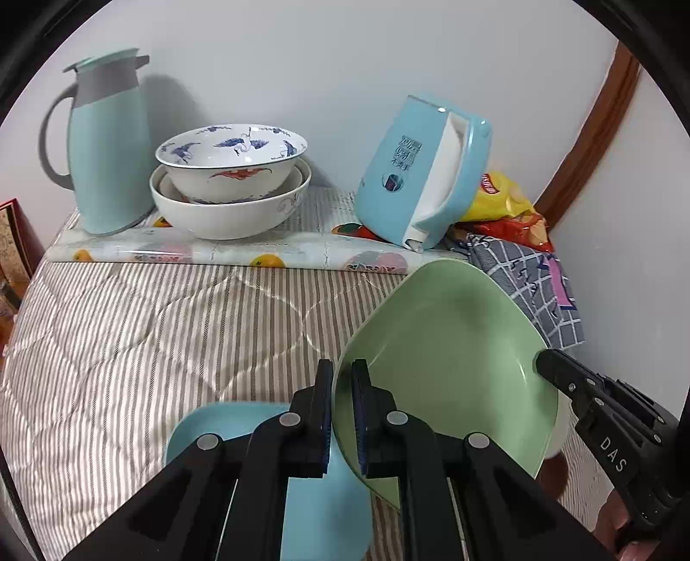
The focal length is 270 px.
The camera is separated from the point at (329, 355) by 24.5 cm.
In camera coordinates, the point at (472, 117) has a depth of 19.5 cm.
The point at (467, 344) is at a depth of 15.1 cm.
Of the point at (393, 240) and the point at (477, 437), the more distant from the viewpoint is the point at (393, 240).
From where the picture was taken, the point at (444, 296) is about 15.4 cm away.
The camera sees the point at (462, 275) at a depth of 15.7 cm.
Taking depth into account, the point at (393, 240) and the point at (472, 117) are 19.2 cm apart.
